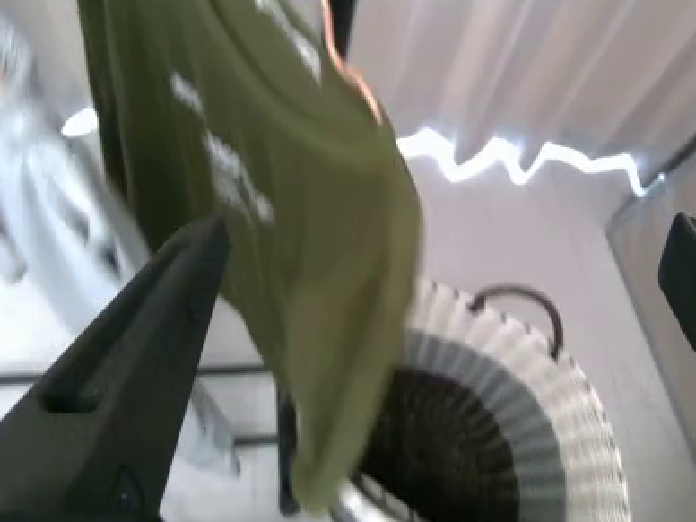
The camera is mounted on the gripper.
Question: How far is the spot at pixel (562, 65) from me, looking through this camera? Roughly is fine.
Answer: 130 centimetres

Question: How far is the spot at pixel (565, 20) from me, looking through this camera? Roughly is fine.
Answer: 118 centimetres

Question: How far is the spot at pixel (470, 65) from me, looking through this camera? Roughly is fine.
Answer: 129 centimetres

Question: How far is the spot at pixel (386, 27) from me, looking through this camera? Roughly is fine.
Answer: 119 centimetres

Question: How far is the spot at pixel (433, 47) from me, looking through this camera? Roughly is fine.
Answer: 124 centimetres

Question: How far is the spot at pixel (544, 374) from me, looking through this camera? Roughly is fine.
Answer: 86 centimetres

